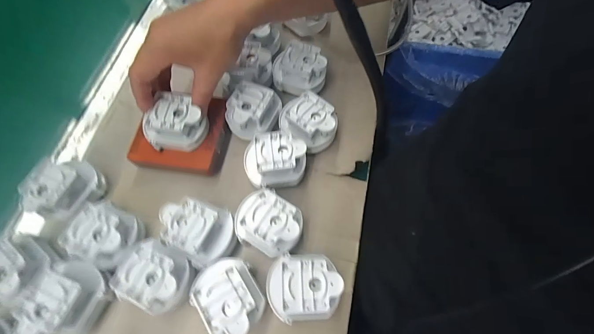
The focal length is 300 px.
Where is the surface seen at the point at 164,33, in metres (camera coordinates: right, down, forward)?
(-0.123, -0.124, 0.277)

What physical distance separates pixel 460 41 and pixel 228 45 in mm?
768

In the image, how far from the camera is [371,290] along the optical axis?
0.342 metres

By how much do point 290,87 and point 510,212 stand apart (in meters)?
0.277

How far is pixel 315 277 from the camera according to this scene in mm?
274

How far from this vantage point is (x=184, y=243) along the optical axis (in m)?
0.285

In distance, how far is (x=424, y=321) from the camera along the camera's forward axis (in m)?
0.269

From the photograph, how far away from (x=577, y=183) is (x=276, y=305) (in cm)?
26.1

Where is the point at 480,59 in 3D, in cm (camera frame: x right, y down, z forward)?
(41.2, -24.1, 66.9)

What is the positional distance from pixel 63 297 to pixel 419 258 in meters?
0.324

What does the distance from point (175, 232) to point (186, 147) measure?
0.334ft

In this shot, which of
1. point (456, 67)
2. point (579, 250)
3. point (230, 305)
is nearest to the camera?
point (579, 250)

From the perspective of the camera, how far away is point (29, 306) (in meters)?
0.262

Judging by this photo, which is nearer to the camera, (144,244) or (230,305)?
(230,305)

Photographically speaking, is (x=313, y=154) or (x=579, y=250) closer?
(x=579, y=250)

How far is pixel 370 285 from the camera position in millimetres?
342

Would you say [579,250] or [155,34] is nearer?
[579,250]

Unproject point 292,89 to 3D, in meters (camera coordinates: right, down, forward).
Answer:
(-0.006, -0.103, 0.396)

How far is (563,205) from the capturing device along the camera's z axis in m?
0.221

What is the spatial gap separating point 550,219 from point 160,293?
0.327 m

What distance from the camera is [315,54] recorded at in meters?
0.382

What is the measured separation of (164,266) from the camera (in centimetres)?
28.0

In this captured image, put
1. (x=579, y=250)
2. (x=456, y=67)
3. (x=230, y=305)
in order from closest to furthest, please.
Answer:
(x=579, y=250), (x=230, y=305), (x=456, y=67)
